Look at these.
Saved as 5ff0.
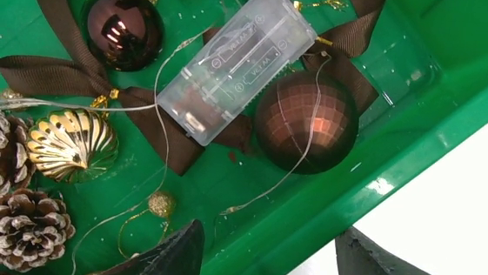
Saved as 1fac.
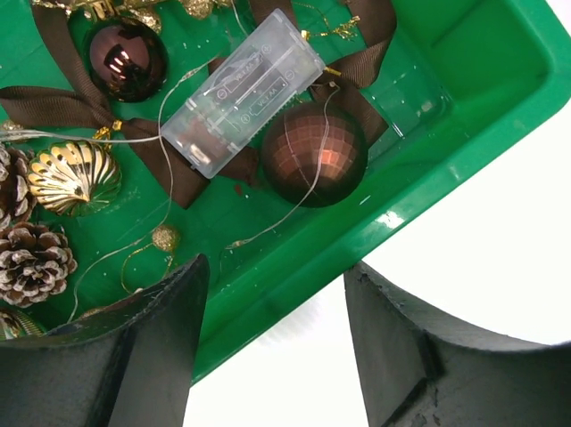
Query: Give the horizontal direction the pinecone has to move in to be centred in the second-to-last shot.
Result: right
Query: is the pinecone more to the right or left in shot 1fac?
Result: left
